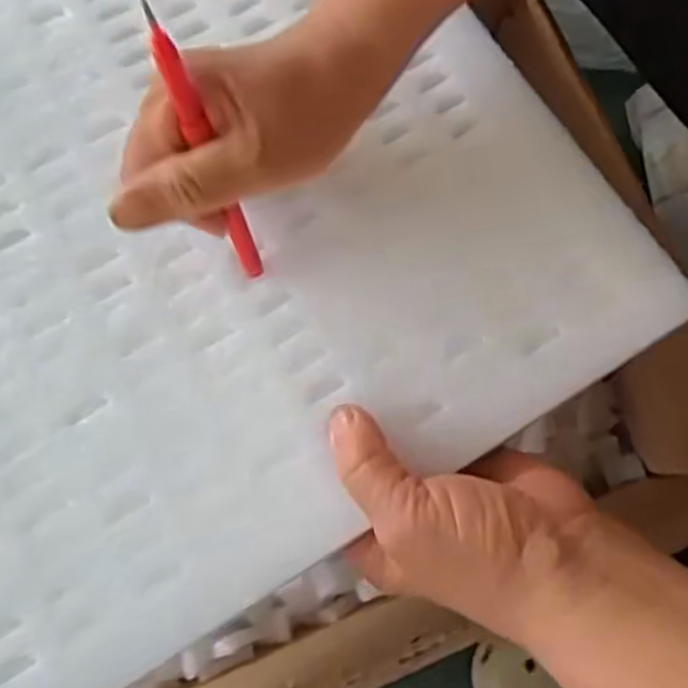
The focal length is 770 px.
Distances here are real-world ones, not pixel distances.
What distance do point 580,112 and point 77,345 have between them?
0.288 m

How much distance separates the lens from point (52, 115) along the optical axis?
0.374m

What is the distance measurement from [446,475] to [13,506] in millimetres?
174

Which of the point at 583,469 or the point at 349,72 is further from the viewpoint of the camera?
the point at 583,469

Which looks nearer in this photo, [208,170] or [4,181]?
[208,170]

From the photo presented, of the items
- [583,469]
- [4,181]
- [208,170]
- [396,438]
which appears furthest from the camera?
[583,469]

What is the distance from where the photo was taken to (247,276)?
1.149 ft

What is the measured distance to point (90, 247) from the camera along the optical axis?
359 millimetres

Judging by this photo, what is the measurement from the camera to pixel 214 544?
0.318 meters

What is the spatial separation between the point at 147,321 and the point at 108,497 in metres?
0.074

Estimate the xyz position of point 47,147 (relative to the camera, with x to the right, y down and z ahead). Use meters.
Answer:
(-0.142, -0.096, 0.370)

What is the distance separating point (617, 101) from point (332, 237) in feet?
1.895

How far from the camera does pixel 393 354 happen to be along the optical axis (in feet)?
1.092

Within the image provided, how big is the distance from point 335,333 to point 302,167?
7.9 cm

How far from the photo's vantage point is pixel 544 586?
0.920 feet

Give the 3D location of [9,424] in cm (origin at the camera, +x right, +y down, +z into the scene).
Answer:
(-13.9, 3.1, 34.1)

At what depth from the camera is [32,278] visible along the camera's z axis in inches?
14.08

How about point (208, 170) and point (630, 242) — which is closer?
point (208, 170)

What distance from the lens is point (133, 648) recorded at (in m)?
0.312

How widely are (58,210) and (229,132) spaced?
0.121 metres

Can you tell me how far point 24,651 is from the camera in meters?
0.319

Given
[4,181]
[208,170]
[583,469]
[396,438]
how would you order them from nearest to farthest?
[208,170] < [396,438] < [4,181] < [583,469]

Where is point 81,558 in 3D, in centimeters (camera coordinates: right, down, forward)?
(-10.1, 8.0, 32.4)
